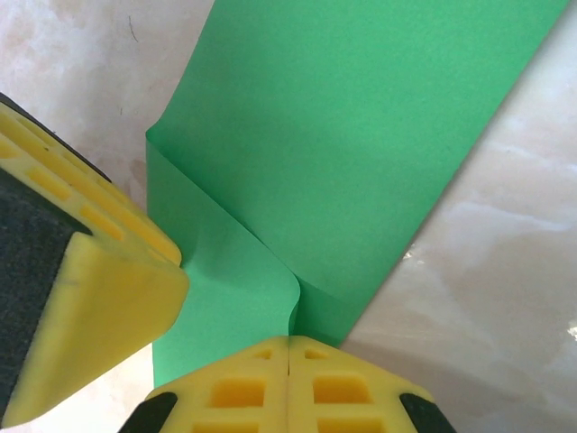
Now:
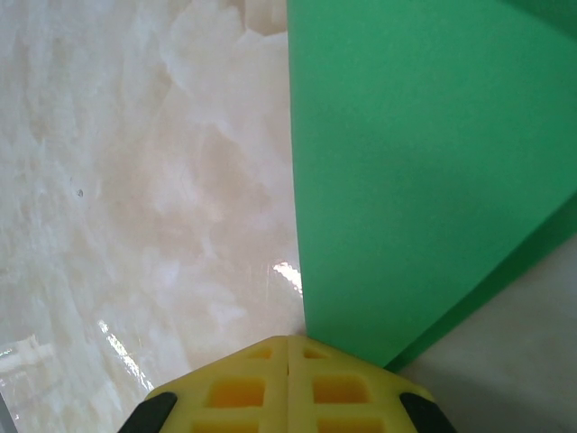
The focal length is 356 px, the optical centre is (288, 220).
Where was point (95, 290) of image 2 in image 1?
out of view
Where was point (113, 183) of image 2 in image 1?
hidden
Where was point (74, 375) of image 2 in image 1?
out of view
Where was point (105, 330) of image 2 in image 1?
out of view
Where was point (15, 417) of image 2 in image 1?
out of view
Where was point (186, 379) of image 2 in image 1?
on the gripper
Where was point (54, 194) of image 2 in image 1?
out of view
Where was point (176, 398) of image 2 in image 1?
on the gripper
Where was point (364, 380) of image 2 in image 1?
on the gripper
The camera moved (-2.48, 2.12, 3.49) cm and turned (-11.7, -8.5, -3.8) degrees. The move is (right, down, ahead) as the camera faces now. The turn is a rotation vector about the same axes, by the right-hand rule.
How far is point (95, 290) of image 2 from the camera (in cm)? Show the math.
Match in image 1: out of view, so can't triangulate
Depth by eye ≈ 15.2 cm
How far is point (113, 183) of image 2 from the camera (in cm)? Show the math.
Match in image 1: hidden, so can't triangulate
Depth by eye ≈ 13.9 cm
